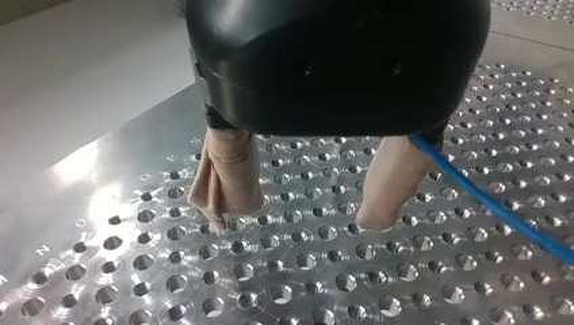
**Looking at this photo, what's the depth of point (50,83), in centimetres? Reply in plain English.**
Somewhere near 162.1cm.

**What depth would a depth sensor at the camera report for point (516,26), in centimetres? Reply in plain English.**
That's 39.5cm.

**Depth estimate for point (127,46), please. (Unit: centimetres) Reply in plain English.**
187.2cm, roughly.

**checking depth order, point (100,65) or point (68,184) nearer the camera? Reply in plain English.**
Point (68,184) is nearer the lens.

**Can you tell how far point (22,306) is from the camera, in centimetres? Reply in plain English.**
16.7cm.

**Estimate depth: point (385,259). (Unit: centimetres) Reply in plain English.**
It's roughly 18.9cm from the lens.

